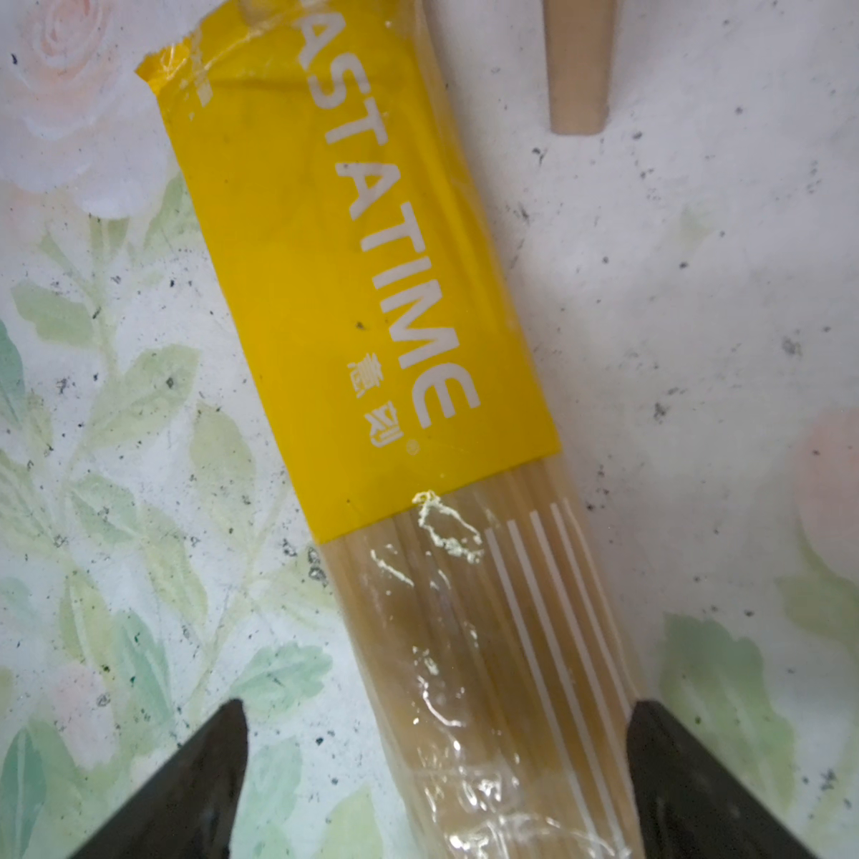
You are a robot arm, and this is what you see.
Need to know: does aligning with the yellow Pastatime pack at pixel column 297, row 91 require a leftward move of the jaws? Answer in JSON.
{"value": true}
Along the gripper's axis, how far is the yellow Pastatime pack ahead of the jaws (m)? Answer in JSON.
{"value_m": 0.096}
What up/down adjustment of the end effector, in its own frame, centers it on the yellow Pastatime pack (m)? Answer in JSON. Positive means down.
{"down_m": -0.111}
